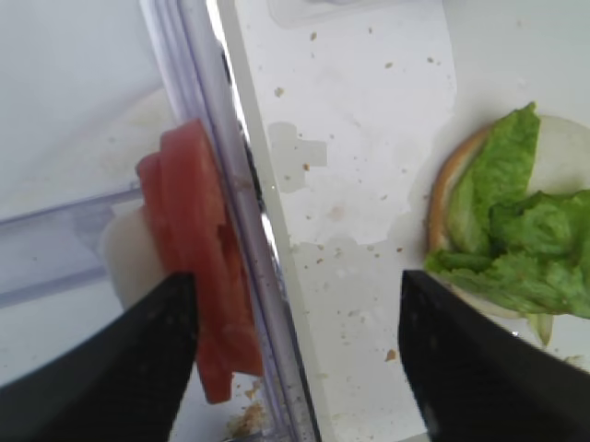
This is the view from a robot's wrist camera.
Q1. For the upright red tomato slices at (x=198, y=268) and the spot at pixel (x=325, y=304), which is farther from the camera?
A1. The spot at pixel (x=325, y=304) is further away.

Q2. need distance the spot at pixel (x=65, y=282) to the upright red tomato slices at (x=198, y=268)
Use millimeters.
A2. Approximately 92 mm.

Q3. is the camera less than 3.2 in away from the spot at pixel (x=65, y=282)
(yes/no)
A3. no

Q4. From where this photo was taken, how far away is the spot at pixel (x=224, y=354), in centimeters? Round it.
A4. Roughly 14 cm from the viewpoint.

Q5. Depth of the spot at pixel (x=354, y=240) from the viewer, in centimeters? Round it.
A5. 21 cm or so.

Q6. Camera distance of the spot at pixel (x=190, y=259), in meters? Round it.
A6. Somewhere near 0.13 m.

